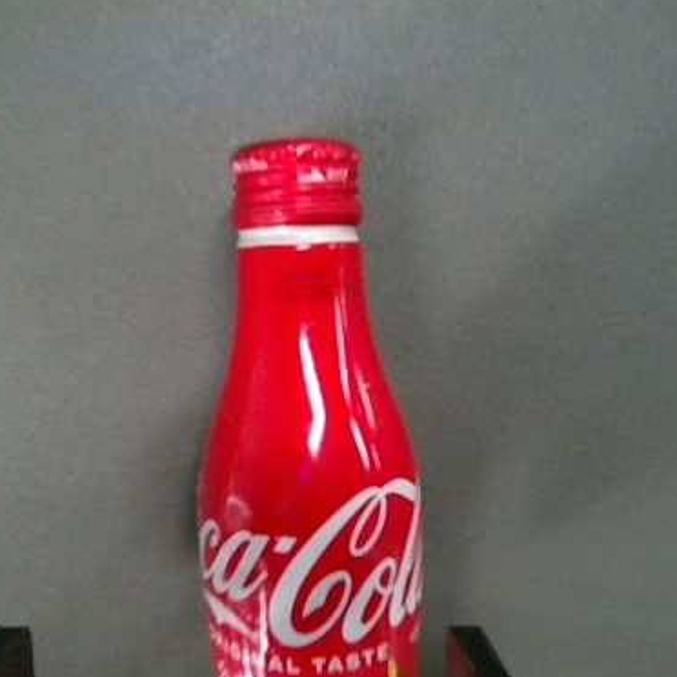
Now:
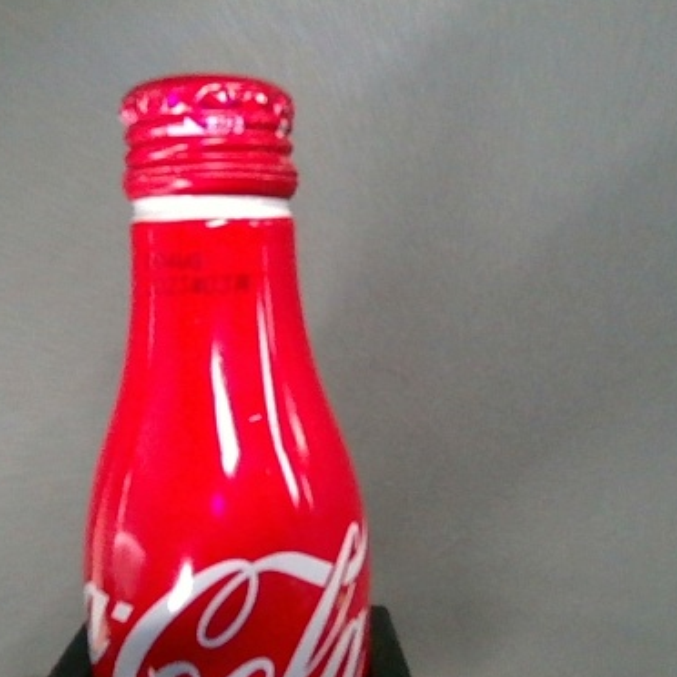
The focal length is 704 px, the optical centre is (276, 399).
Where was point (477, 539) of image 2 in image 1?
[496, 536]
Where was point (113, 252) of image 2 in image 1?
[47, 191]
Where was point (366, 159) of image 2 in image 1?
[356, 71]
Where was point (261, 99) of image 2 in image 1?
moved
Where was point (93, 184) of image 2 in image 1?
[19, 108]
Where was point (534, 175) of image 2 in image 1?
[563, 89]
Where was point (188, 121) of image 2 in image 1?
moved
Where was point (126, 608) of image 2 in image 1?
moved
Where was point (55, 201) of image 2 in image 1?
out of view
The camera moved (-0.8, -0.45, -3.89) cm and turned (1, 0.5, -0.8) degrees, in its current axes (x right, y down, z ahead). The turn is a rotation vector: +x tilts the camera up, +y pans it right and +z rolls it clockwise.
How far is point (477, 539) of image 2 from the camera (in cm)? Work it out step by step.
In image 1: (496, 536)
Lens distortion: small
Without the rotation = (496, 536) rotated by (-1, -0.5, 0.8) degrees = (488, 551)
Disparity in y = 551 - 539 = 12 px
Pixels from centre = 551 - 399 = 152 px
Depth = (focal length * move down - pixels from centre * move ahead) / disparity = (704 * (-0.45) - 152 * (-3.89)) / 12 = (-316.8 - (-591.28)) / 12 = 274.48 / 12 = 22.9 cm
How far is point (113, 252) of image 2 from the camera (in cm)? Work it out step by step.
In image 1: (47, 191)
Lens distortion: small
Without the rotation = (47, 191) rotated by (-1, -0.5, 0.8) degrees = (44, 201)
Disparity in x = 44 - 113 = -69 px
Pixels from centre = 44 - 276 = -232 px
Depth = (focal length * move right - pixels from centre * move ahead) / disparity = (704 * (-0.8) - (-232) * (-3.89)) / (-69) = (-563.2 - 902.48) / (-69) = -1465.68 / (-69) = 21.2 cm
